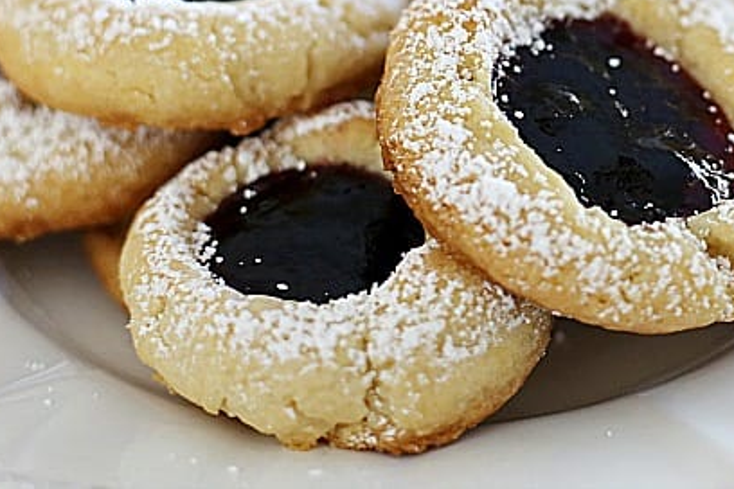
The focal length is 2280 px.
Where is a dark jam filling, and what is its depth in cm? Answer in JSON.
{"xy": [619, 121], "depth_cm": 25.4}
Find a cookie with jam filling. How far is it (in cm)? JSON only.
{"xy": [612, 142], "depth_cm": 25.1}
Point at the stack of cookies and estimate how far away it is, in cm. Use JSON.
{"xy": [414, 110], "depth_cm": 24.7}
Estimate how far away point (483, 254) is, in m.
0.240
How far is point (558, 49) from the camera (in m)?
0.263
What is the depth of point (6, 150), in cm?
26.8
